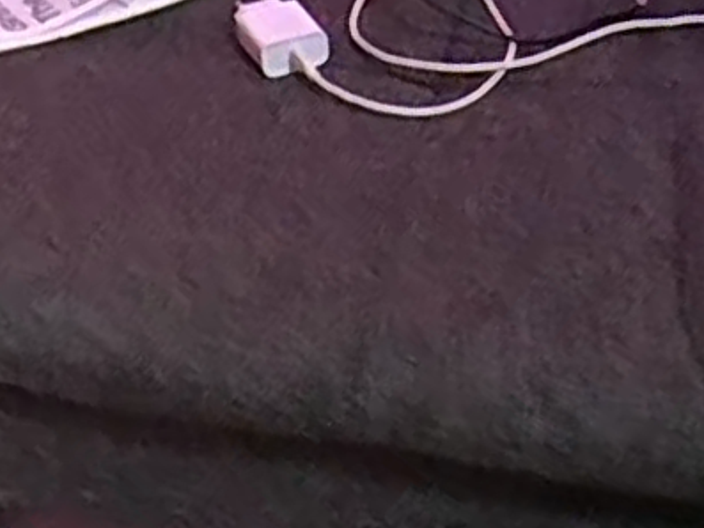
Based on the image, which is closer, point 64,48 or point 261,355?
point 261,355

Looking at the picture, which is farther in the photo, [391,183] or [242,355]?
[391,183]

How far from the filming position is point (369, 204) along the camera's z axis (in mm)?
529

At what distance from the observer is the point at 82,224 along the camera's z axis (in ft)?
1.71

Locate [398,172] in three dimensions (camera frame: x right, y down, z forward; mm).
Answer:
(24, -48, 550)

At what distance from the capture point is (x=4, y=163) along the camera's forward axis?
56.2 cm

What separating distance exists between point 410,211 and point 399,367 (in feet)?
0.30

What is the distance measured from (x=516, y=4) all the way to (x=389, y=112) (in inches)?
6.48

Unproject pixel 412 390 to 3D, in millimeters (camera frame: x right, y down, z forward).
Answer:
(26, 55, 463)

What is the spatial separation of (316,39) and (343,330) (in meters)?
0.23

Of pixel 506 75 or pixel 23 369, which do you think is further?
pixel 506 75

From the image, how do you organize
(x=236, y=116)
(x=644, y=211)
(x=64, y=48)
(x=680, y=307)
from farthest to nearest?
(x=64, y=48) → (x=236, y=116) → (x=644, y=211) → (x=680, y=307)

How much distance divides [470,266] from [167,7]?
332 millimetres

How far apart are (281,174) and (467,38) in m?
0.18

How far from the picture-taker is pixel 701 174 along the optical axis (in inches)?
21.44

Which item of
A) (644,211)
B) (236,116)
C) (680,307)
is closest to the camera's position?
(680,307)

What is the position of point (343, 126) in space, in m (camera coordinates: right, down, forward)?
(-0.005, -0.077, 0.592)

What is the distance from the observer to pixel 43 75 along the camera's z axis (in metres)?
0.64

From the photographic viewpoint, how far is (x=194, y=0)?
0.72 metres

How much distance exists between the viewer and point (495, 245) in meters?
0.50

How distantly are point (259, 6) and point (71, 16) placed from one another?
0.12 meters

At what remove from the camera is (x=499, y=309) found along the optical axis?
1.566ft

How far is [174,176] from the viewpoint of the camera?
1.815 feet
